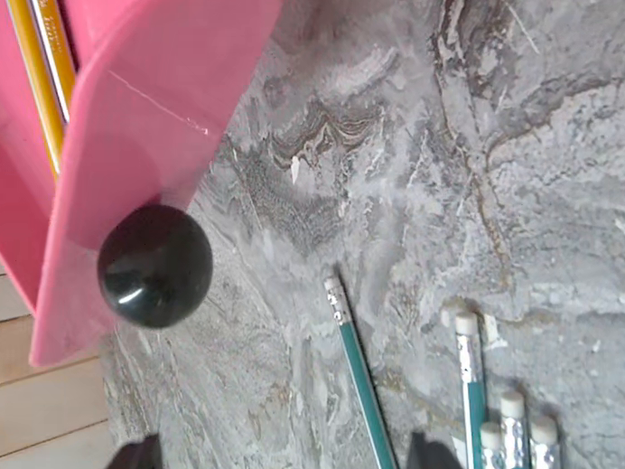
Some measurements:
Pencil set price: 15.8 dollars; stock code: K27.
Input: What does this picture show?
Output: It shows a grey marble-patterned surface with several teal pencils on it, next to a pink container holding yellow pencils and a shiny round black object at its edge.
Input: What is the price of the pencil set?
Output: The pencil set costs 15.8 dollars.
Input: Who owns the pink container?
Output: I can't tell from the photo who owns the pink container.
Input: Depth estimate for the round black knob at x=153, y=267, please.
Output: Approximately 152 millimeters.
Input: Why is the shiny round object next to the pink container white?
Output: The shiny round object next to the pink container is black, not white.
